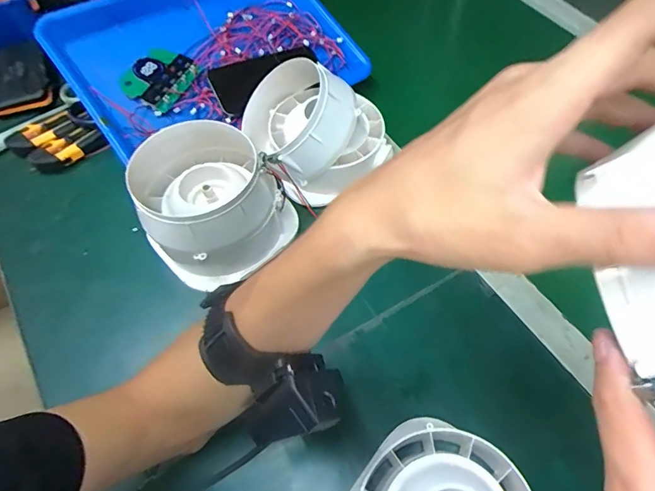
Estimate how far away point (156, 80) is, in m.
0.520
